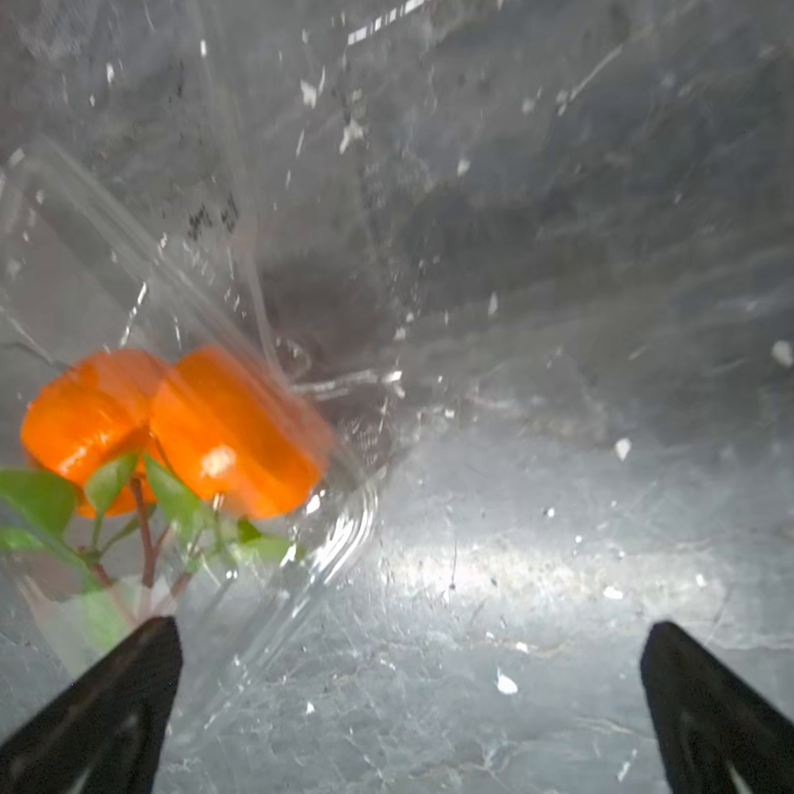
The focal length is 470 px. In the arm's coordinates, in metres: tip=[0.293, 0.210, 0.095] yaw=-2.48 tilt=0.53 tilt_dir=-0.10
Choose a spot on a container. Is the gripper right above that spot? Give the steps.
Container: pixel (58, 290)
Spot straight below the gripper: (512, 497)
Error right in the image ≈ -0.243 m
Error up in the image ≈ 0.072 m
Image right, in the arm's axes = (cos(yaw), sin(yaw)) = (cos(-2.48), sin(-2.48)) = (-0.789, -0.614)
Image up, in the arm's axes = (-sin(yaw), cos(yaw)) = (0.614, -0.789)
Move = error right × image right + error up × image up = -0.243 × (-0.789, -0.614) + 0.072 × (0.614, -0.789) = (0.236, 0.092) m
New position = tip + move = (0.293, 0.210) + (0.236, 0.092) = (0.529, 0.302) m
Length of the move = √(0.236² + 0.092²) = 0.253 m
Lined up (within 0.02 m)? 0.253 ≥ 0.02, so no
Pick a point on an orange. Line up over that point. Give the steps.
Orange: pixel (242, 439)
Spot straight below the gripper: (512, 497)
Error right in the image ≈ -0.089 m
Error up in the image ≈ 0.020 m
Image right, in the arm's axes = (cos(yaw), sin(yaw)) = (cos(-2.48), sin(-2.48)) = (-0.789, -0.614)
Image up, in the arm's axes = (-sin(yaw), cos(yaw)) = (0.614, -0.789)
Move = error right × image right + error up × image up = -0.089 × (-0.789, -0.614) + 0.020 × (0.614, -0.789) = (0.083, 0.039) m
New position = tip + move = (0.293, 0.210) + (0.083, 0.039) = (0.376, 0.249) m
Length of the move = √(0.083² + 0.039²) = 0.092 m
Lined up to begin with (within 0.02 m)? 0.092 ≥ 0.02, so no
